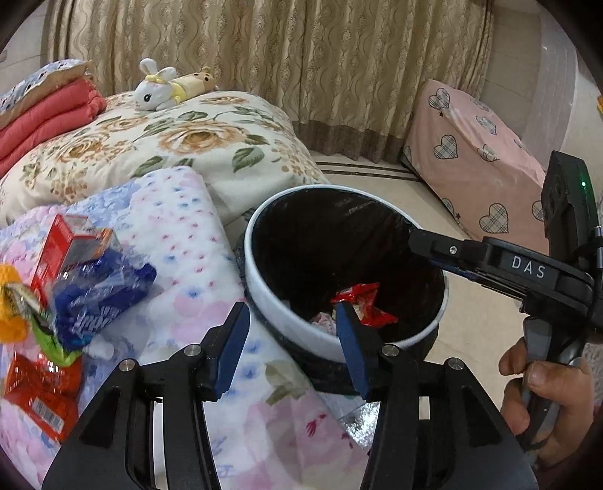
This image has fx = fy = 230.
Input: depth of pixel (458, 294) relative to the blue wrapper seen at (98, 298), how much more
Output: 0.70 metres, approximately.
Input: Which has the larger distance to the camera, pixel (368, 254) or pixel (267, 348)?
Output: Pixel (368, 254), by depth.
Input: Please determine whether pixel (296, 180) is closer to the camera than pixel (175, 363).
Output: no
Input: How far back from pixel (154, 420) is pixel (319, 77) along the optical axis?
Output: Around 1.10 metres, I think.
